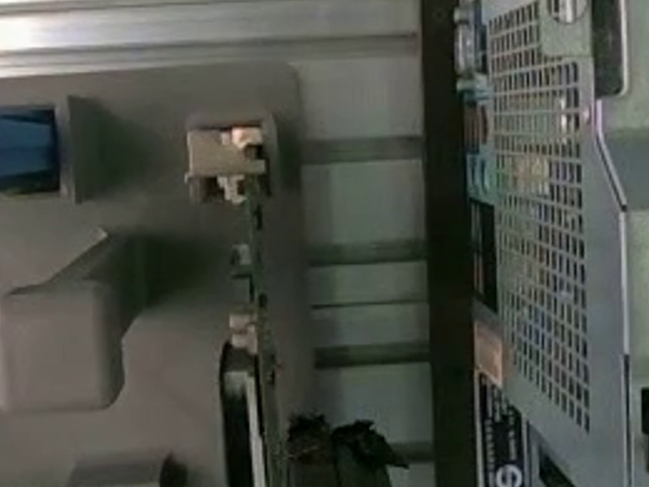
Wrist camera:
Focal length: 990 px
**depth from camera for the gpu at (240, 408)
No need to be exact.**
12 inches

**depth from camera for pixel (248, 101)
No need to be exact.**
15 inches

**depth from camera for pixel (430, 146)
No need to be exact.**
14 inches

**depth from camera for pixel (303, 265)
No need to be exact.**
15 inches

**depth from camera for pixel (607, 136)
No need to be exact.**
9 inches

**depth from camera for pixel (3, 340)
No need to be exact.**
9 inches

**what is distance of pixel (428, 408) to the camera
No need to be exact.**
16 inches

**From the gpu at (240, 408), how far is pixel (3, 340)? No need to be exact.**
4 inches

